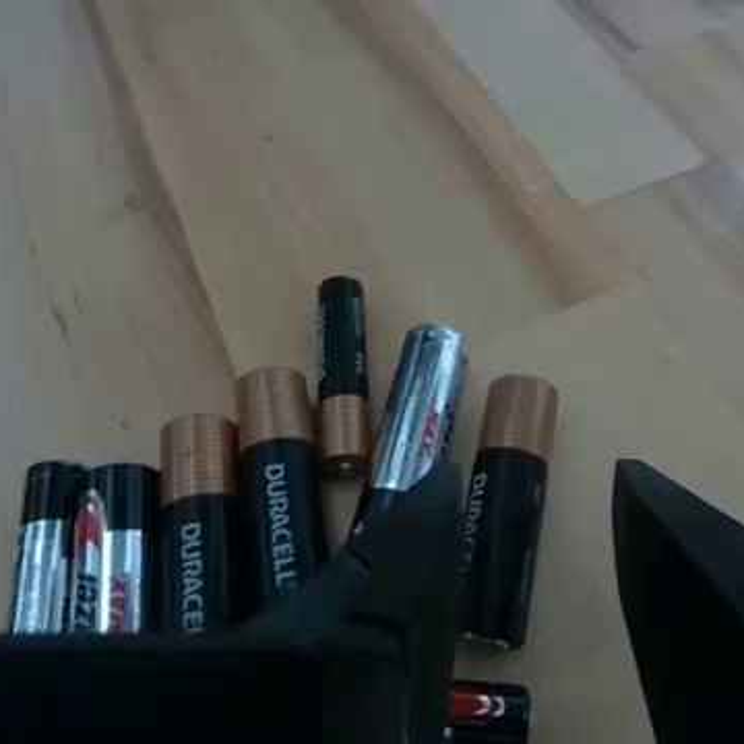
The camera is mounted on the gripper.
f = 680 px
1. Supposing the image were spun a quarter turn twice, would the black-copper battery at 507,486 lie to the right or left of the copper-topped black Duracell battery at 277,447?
Left
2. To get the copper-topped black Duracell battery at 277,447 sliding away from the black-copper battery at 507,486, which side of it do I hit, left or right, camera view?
Right
